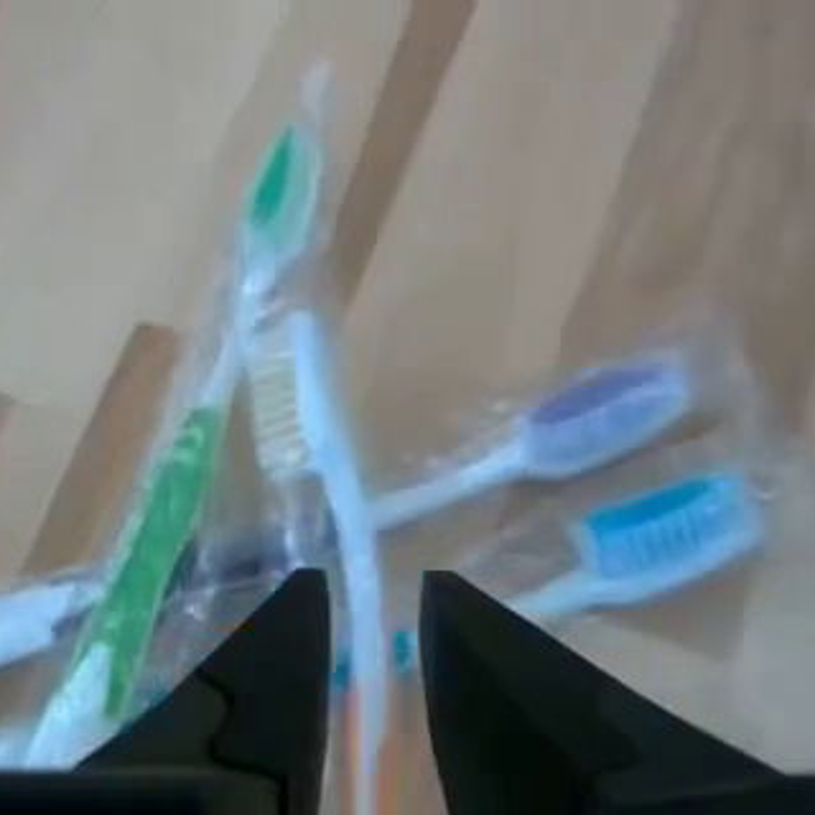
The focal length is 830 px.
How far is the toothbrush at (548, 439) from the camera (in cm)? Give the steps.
Real size ≈ 6.2 cm
Edge pixels: (376, 518), (687, 377)
Size in pixels = √((687 − 376)² + (518 − 377)²) = 341 px
Distance from the camera = focal length × real size / size in pixels = 830 × 6.2 / 341 = 15.1 cm
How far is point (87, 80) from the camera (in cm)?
20.3
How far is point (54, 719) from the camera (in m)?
0.146
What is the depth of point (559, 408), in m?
0.150
